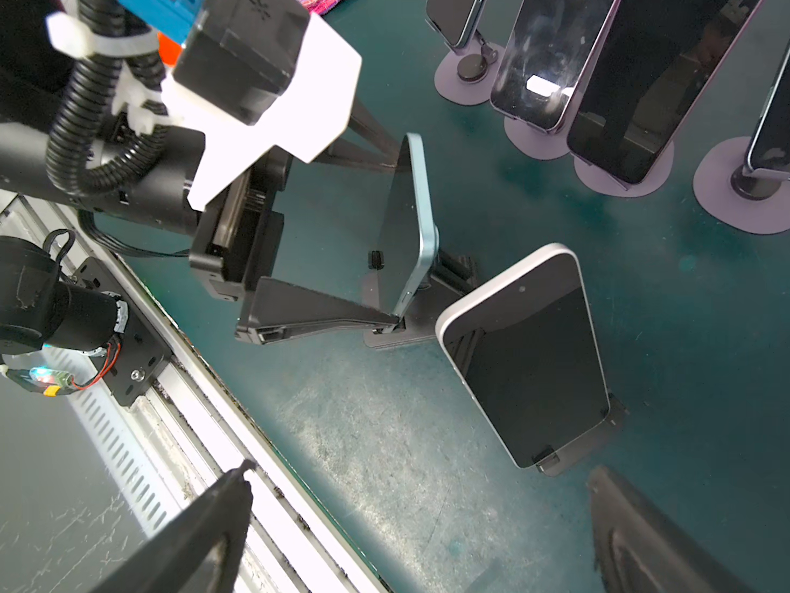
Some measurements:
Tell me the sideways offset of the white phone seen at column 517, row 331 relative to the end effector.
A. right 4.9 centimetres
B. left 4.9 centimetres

A

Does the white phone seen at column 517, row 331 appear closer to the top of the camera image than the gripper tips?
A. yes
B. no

A

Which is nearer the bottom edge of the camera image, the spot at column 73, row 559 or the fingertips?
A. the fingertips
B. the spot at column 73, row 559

B

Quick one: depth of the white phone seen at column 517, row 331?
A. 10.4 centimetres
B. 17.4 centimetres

B

